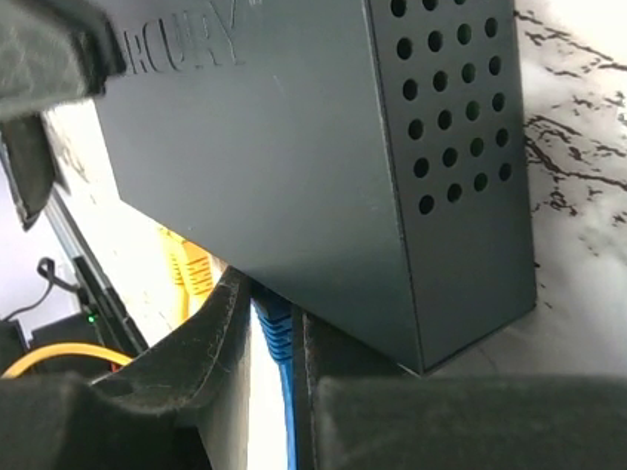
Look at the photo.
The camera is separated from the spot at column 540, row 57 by 7.7cm.
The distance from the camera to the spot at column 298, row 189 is 9.1cm.
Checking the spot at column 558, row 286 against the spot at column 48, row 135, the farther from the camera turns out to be the spot at column 48, row 135.
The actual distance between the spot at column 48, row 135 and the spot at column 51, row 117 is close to 6.0cm.
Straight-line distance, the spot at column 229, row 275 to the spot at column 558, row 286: 6.8cm.
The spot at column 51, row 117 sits 46.0cm from the camera.
